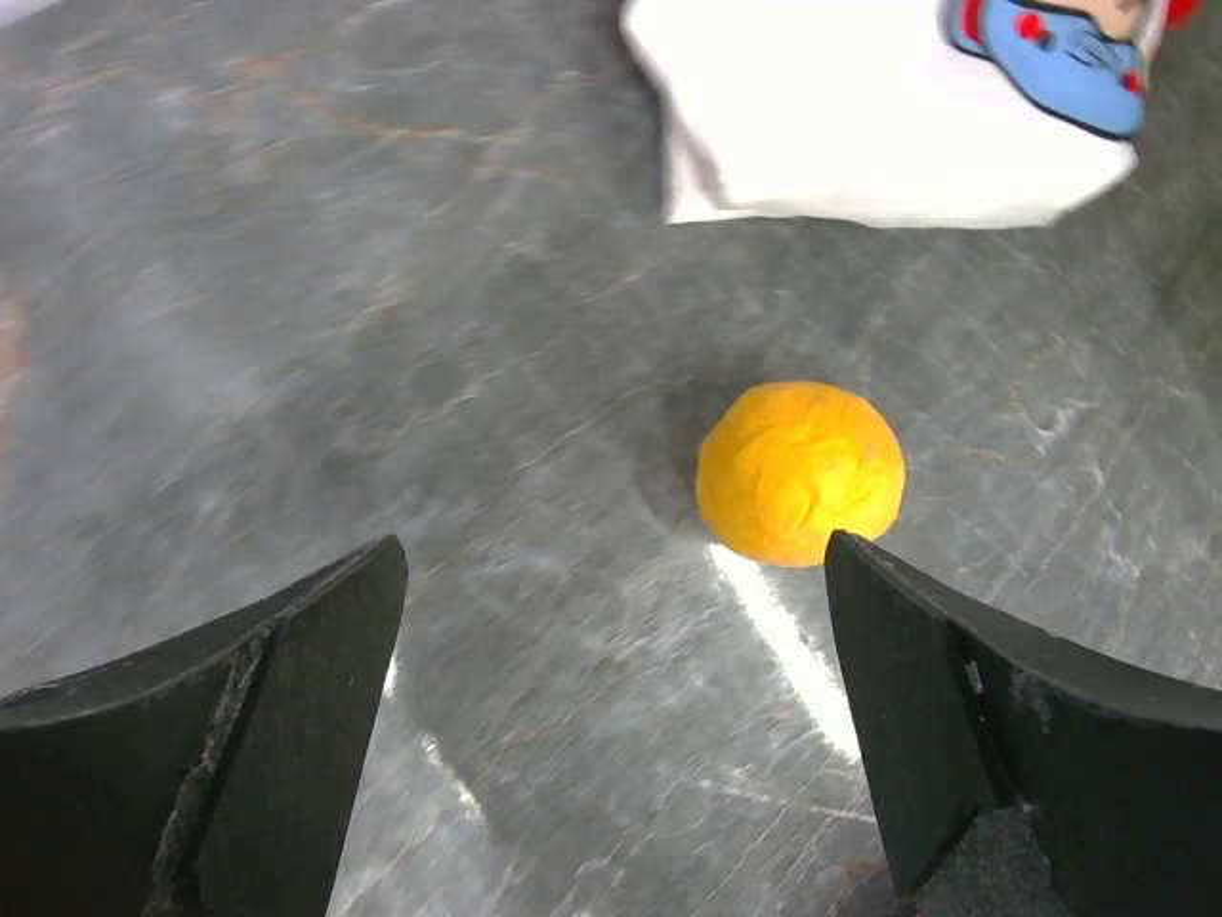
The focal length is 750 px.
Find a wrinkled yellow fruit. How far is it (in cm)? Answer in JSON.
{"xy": [799, 463], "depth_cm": 21.8}
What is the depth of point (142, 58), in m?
0.226
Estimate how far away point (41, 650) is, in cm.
22.3
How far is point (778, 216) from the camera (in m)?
0.275
